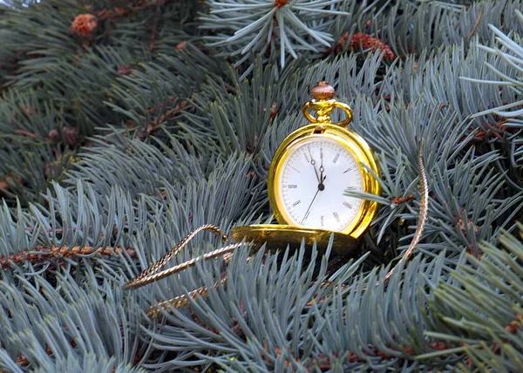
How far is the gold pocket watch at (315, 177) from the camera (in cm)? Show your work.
Edge pixels: (327, 82), (237, 241)
Physical size ~ 7.2 cm
Size in pixels = sqrt((327 - 237)**2 + (241 - 82)**2) = 183 px
Focal length ~ 1820 px
Depth = focal length * physical size / size in pixels = 1820 * 7.2 / 183 = 71.6 cm
